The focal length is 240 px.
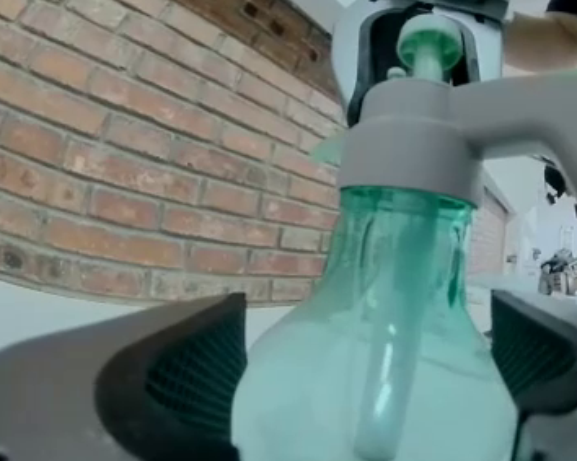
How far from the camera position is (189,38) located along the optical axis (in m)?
0.399

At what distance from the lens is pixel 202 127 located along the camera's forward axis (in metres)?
0.453

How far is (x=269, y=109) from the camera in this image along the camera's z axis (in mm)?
516

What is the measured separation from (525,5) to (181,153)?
260.6cm

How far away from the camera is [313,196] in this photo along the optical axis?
61.3 cm

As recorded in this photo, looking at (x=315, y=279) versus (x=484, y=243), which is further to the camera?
(x=484, y=243)

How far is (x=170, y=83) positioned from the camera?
0.406 meters

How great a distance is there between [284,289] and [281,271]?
0.146ft

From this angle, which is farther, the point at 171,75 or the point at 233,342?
the point at 171,75

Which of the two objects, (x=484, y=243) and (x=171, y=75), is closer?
(x=171, y=75)

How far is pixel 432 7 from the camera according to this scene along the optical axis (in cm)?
10.2

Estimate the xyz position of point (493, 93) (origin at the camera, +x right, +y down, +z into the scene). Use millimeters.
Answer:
(69, -47, 56)

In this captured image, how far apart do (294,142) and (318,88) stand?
169 mm

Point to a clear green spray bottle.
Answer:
[378,412]

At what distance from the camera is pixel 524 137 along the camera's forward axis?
5.0 centimetres

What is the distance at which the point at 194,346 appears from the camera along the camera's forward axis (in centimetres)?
7.1

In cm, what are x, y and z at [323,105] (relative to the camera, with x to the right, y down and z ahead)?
(7.6, -32.3, 58.7)

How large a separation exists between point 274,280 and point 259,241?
0.098m
